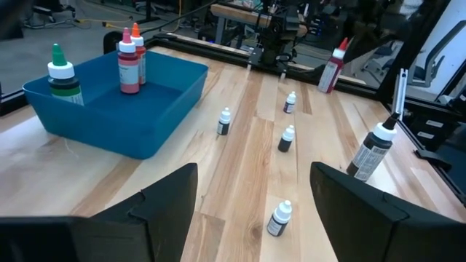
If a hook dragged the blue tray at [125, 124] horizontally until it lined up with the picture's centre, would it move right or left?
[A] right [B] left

A

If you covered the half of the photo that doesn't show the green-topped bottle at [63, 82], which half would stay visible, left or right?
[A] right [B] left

B

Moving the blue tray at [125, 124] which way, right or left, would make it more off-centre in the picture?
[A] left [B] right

A

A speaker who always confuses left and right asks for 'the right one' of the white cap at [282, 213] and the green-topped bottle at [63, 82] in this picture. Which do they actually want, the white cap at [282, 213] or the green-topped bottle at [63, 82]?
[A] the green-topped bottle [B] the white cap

A

